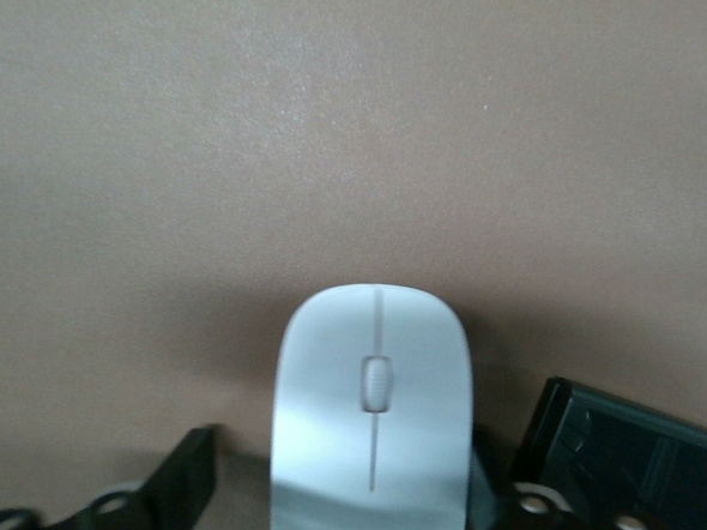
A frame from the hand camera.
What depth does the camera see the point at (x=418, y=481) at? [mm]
About 135 mm.
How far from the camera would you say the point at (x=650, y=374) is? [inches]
About 6.1 in.
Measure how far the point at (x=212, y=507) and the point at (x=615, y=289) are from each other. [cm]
About 15.5 cm.
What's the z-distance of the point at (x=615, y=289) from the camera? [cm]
About 15.2 cm.
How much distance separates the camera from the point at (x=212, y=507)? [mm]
About 159 mm.
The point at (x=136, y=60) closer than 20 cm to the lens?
Yes.
